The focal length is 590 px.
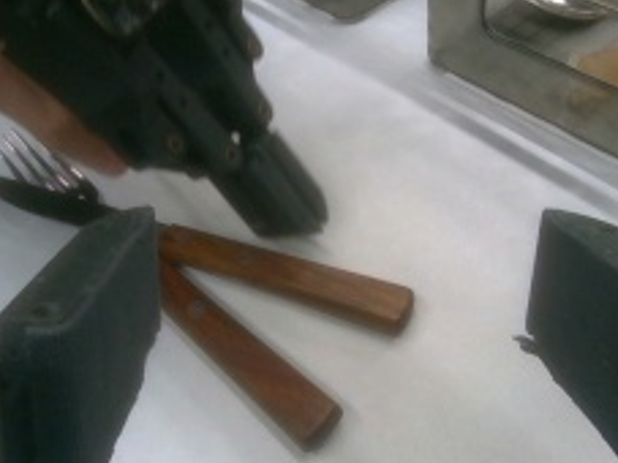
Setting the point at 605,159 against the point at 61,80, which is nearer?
the point at 61,80

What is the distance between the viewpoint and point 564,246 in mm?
92

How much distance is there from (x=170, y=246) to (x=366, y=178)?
85 millimetres

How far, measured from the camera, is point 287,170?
204mm

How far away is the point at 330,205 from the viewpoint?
24.1cm

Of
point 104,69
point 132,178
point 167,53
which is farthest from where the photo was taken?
point 132,178

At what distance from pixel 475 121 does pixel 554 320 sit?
0.582 ft

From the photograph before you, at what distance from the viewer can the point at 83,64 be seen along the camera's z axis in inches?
6.04

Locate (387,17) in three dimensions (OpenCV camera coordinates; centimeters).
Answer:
(4.3, -11.6, 31.8)

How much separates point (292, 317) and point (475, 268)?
67 millimetres

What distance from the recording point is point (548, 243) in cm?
9.7

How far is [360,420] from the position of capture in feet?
0.609

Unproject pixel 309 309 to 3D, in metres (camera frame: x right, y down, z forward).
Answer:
(0.000, 0.027, 0.212)

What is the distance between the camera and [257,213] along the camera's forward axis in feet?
0.677

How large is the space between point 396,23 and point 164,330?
20.3 centimetres

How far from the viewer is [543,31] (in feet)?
0.936

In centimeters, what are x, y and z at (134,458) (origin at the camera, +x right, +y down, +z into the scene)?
(-5.5, 7.1, 18.7)

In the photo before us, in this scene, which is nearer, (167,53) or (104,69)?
(104,69)

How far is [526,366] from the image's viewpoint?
189 mm

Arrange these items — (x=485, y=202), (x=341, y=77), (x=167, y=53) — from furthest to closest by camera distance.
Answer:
(x=341, y=77) > (x=485, y=202) > (x=167, y=53)

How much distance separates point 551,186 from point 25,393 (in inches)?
8.28

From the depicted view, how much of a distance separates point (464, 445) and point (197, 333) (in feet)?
0.300

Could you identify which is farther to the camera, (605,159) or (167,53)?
(605,159)
